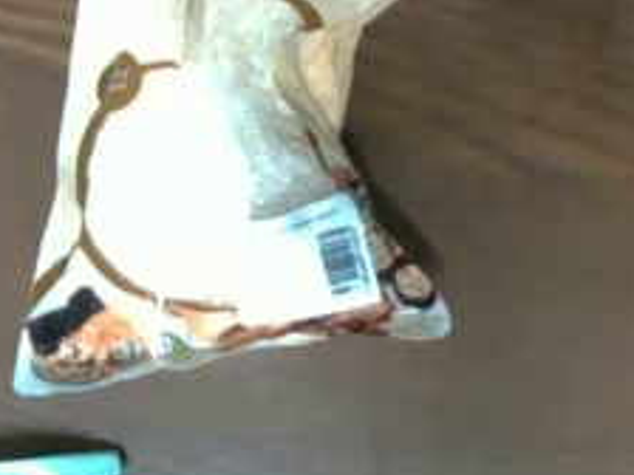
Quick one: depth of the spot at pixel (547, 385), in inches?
~13.8 in
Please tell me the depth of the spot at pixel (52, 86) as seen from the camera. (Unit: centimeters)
~37.0 cm
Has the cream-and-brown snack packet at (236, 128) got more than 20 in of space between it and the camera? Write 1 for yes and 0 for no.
0
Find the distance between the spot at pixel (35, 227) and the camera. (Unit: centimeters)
~36.2 cm
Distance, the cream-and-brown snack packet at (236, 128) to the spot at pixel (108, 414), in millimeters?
~115 mm
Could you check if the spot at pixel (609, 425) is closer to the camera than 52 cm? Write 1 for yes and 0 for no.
1
